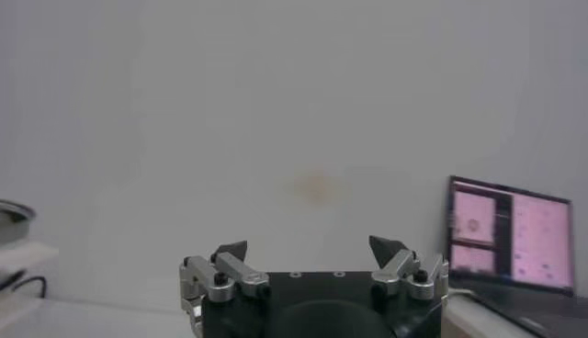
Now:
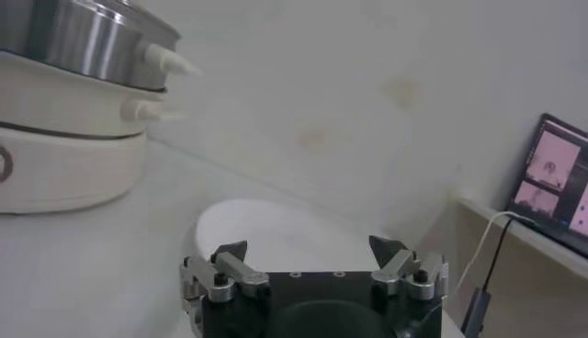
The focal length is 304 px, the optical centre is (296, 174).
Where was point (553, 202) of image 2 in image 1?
[489, 258]
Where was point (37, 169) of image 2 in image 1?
out of view
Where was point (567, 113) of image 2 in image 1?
[470, 170]
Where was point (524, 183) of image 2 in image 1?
[454, 246]
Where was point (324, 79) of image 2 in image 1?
[232, 193]
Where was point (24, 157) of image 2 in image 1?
out of view
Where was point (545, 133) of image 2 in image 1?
[458, 194]
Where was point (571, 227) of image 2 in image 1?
[516, 279]
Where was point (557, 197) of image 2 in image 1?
[490, 252]
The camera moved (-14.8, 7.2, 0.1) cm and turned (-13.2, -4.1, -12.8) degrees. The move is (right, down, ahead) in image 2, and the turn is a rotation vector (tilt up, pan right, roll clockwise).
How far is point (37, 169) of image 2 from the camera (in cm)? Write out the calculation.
Same point in image 1: out of view, so can't triangulate
Depth ~ 27.7 cm
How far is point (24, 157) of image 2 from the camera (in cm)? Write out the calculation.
Same point in image 1: out of view, so can't triangulate
Depth ~ 26.6 cm
